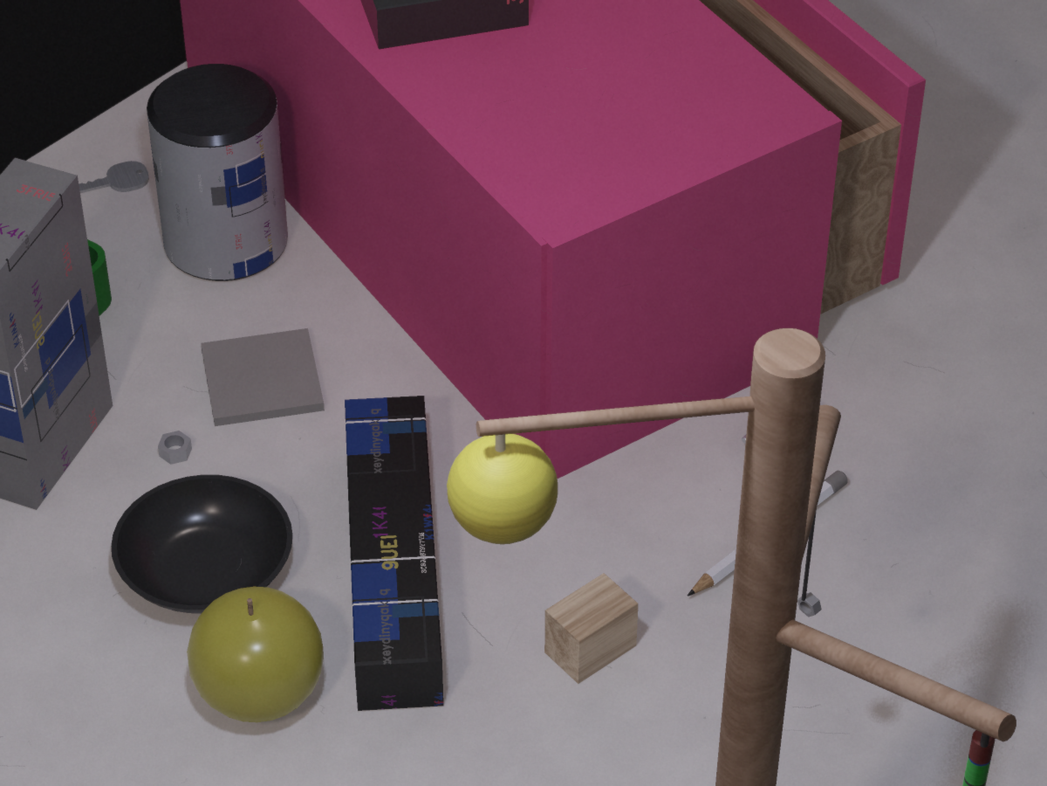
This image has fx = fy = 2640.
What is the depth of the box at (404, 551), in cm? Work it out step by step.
True span ≈ 4.3 cm
Edges: (351, 555), (434, 550)
Span in the image = √((434 - 351)² + (555 - 550)²) = 83 px
Distance from the camera = focal length × true span / span in the image = 2640 × 4.3 / 83 = 136.8 cm
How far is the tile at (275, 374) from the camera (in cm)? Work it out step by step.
True span ≈ 6.1 cm
Edges: (208, 384), (316, 369)
Span in the image = √((316 - 208)² + (384 - 369)²) = 109 px
Distance from the camera = focal length × true span / span in the image = 2640 × 6.1 / 109 = 147.7 cm
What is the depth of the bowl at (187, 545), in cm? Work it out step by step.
True span ≈ 9.3 cm
Edges: (118, 574), (283, 507)
Span in the image = √((283 - 118)² + (574 - 507)²) = 178 px
Distance from the camera = focal length × true span / span in the image = 2640 × 9.3 / 178 = 137.9 cm
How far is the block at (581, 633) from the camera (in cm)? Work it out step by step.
True span ≈ 5.3 cm
Edges: (548, 655), (634, 599)
Span in the image = √((634 - 548)² + (655 - 599)²) = 103 px
Distance from the camera = focal length × true span / span in the image = 2640 × 5.3 / 103 = 135.8 cm
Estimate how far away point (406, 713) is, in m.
1.328
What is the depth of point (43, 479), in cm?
142.1
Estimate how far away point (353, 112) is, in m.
1.460
